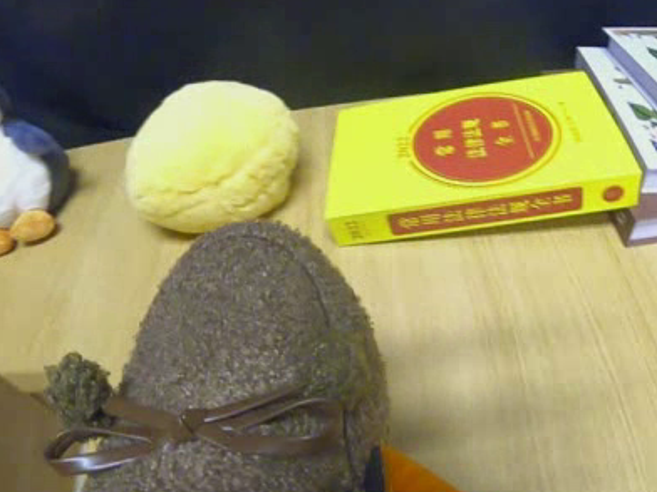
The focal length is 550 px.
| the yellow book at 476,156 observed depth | 45.4 centimetres |
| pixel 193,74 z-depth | 69.5 centimetres |
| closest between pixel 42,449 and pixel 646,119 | pixel 42,449 |
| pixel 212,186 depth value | 46.4 centimetres |
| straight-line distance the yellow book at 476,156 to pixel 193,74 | 43.1 centimetres |
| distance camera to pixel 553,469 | 30.5 centimetres |
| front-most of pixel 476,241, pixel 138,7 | pixel 476,241 |
